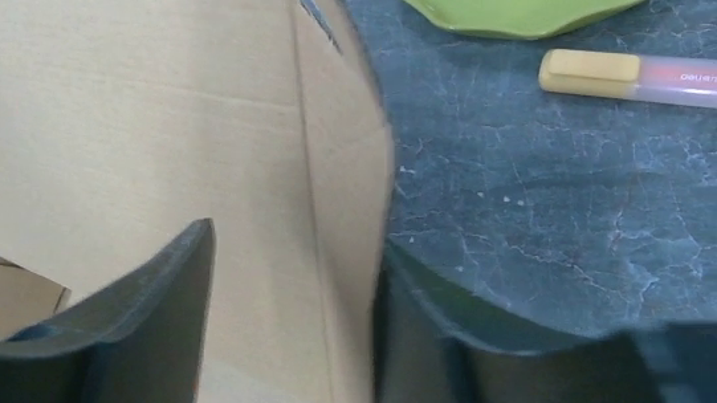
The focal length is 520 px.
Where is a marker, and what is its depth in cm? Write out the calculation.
Pixel: (619, 76)
Edges: (627, 99), (630, 55)
Apparent span = sqrt((630 - 627)**2 + (99 - 55)**2) = 44 px
Actual span ~ 2.1 cm
Depth = focal length * actual span / apparent span = 520 * 2.1 / 44 = 24.8 cm
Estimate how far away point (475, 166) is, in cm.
29.0
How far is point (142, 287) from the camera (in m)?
0.096
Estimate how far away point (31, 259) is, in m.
0.318
